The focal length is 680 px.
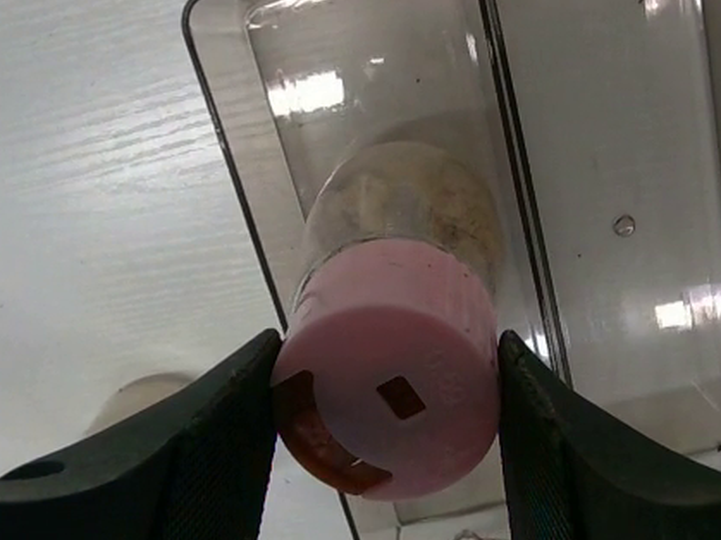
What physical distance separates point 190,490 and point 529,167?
187 millimetres

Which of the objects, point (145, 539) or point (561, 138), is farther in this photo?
point (561, 138)

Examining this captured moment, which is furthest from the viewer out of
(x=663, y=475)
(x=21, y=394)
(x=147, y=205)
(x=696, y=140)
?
(x=21, y=394)

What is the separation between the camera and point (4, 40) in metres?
0.239

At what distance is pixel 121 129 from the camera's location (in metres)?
0.248

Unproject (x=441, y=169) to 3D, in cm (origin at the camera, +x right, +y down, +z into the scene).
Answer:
(2.5, -3.0, 20.4)

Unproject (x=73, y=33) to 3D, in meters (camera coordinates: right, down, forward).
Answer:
(-0.098, -0.081, 0.237)

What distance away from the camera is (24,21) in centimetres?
23.7

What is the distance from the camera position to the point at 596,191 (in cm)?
24.4

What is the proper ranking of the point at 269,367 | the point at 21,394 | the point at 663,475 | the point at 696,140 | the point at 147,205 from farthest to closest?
1. the point at 21,394
2. the point at 147,205
3. the point at 696,140
4. the point at 269,367
5. the point at 663,475

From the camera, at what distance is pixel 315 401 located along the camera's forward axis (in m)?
0.129

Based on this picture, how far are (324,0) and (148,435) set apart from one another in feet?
0.587

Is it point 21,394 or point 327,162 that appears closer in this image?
point 327,162

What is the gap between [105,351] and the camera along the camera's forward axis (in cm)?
27.8

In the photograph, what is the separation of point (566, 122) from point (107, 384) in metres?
0.207

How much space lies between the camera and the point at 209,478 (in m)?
0.094

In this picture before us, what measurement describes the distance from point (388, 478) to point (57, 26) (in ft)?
0.639

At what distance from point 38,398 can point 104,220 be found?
84 mm

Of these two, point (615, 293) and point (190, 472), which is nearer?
point (190, 472)

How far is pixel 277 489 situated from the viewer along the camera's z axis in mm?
296

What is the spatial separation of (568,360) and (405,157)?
4.66 inches

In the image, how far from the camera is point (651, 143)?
23.7 centimetres

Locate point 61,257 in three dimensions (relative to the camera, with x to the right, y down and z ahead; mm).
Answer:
(-113, -5, 265)
